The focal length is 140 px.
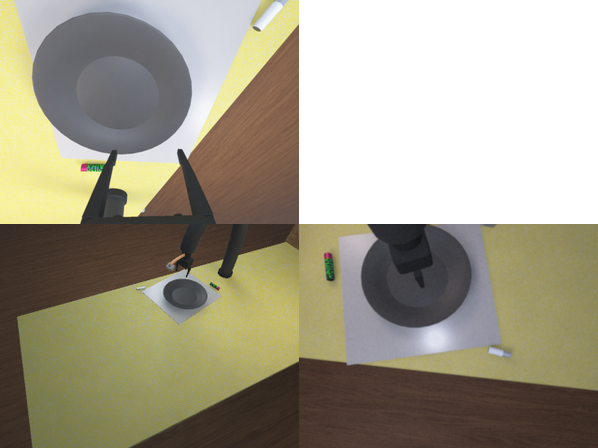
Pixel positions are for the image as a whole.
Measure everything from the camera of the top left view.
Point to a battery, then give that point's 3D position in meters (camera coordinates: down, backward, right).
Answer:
(269, 14), at (-0.132, -0.184, 0.162)

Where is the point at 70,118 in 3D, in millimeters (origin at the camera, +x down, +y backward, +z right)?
(13, -254, -147)

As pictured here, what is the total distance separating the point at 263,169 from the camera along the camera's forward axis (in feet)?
5.648

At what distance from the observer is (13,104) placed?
24.8 centimetres

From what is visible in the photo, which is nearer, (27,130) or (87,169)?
(27,130)

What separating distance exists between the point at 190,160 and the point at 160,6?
1580 mm

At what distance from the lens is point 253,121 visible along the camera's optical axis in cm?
126.5

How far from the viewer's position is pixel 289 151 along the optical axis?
1.543 metres

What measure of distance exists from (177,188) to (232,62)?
198.1cm

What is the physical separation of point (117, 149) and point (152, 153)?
93mm

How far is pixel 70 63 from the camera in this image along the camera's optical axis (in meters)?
0.205

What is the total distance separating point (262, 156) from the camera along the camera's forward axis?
1568 mm

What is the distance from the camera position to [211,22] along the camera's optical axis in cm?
19.4

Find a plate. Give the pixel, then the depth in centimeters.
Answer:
(111, 82), 23.0 centimeters

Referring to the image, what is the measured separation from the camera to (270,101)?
1155 millimetres

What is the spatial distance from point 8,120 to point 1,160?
0.141 meters

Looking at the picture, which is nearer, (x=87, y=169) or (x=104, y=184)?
(x=104, y=184)

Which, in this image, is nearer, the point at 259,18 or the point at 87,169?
the point at 259,18

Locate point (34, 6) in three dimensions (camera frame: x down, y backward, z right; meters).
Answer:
(-0.135, -0.173, -0.147)
